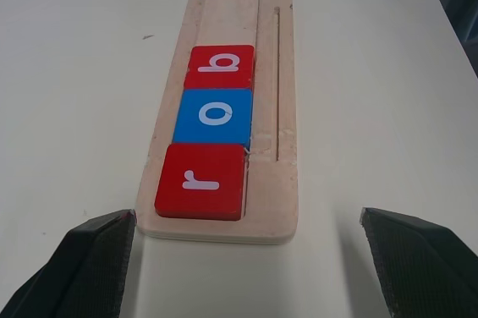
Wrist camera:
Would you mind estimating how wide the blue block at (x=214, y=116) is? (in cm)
Around 3.1 cm across.
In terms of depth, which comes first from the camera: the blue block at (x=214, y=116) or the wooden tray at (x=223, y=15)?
The blue block, by the look of it.
